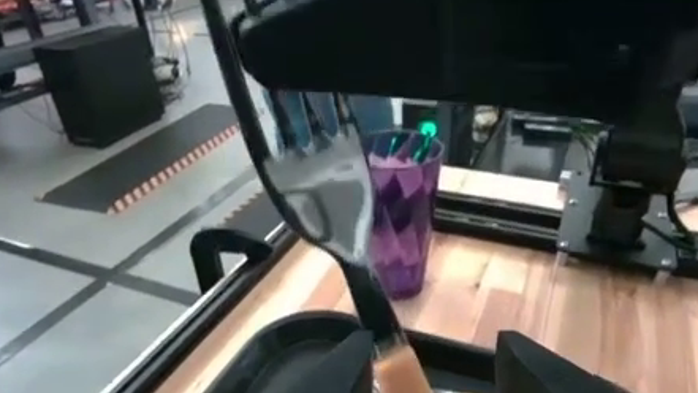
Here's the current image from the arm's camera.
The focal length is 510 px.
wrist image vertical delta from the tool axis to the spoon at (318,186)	Up: 0.036 metres
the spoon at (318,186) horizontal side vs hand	Left
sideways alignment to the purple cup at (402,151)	Left: 0.003 metres
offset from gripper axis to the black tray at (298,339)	Left: 0.103 metres, down: 0.176 metres
